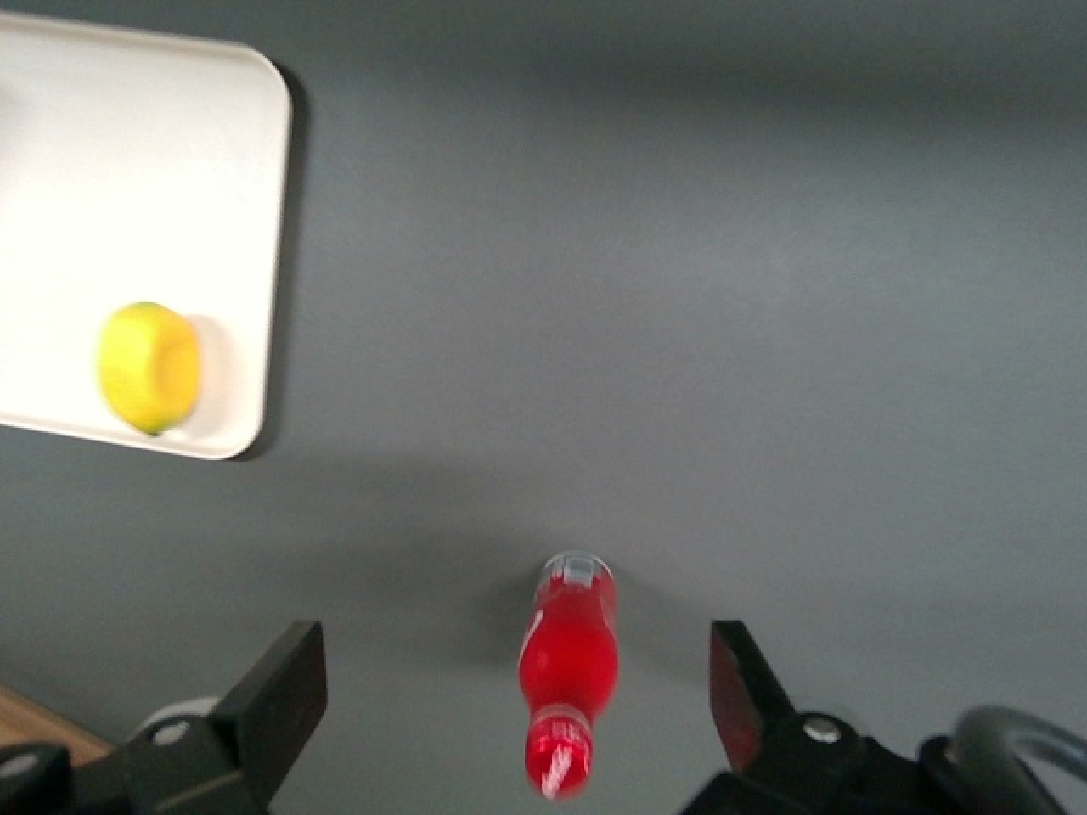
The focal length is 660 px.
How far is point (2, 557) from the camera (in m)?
0.465
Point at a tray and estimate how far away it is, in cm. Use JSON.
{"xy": [145, 140], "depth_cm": 42.4}
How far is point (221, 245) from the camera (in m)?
0.429
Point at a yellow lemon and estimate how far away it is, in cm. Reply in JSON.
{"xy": [148, 348], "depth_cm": 39.3}
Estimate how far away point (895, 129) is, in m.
0.395
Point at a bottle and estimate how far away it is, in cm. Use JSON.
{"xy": [568, 666], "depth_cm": 30.2}
